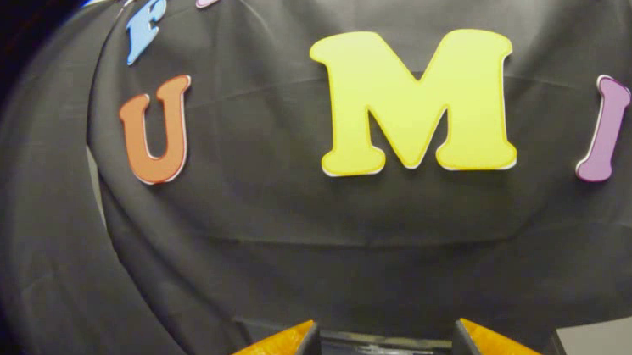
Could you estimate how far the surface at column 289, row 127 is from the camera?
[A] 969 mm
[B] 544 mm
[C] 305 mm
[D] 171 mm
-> [B] 544 mm
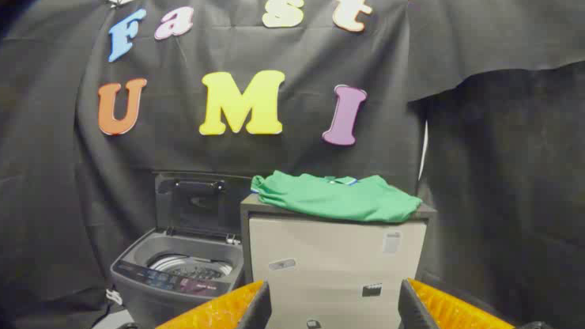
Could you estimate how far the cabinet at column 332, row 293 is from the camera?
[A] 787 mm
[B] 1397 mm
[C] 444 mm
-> [C] 444 mm
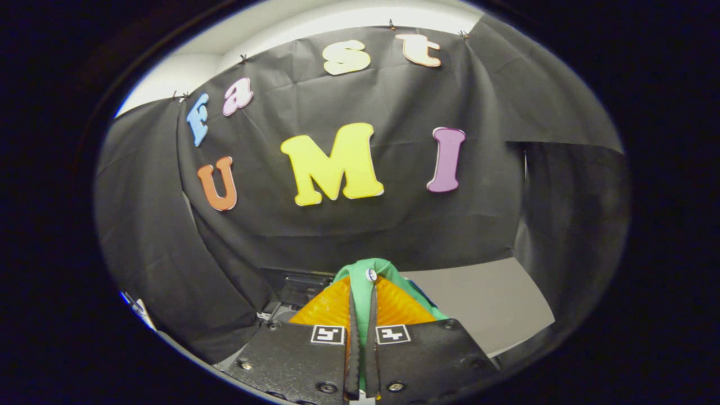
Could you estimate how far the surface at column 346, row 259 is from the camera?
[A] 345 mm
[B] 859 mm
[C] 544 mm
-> [B] 859 mm
